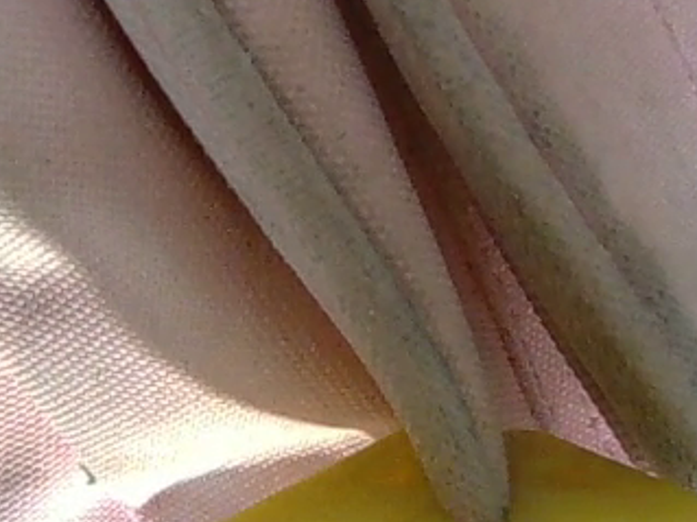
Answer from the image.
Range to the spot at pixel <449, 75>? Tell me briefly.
Roughly 9.2 cm.
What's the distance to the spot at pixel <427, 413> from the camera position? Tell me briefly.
Approximately 8.3 cm.
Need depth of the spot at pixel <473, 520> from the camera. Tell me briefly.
It's about 8.3 cm away.
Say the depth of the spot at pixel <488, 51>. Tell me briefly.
Depth: 9.3 cm.
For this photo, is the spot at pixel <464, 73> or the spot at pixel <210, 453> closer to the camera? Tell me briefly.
That would be the spot at pixel <464, 73>.
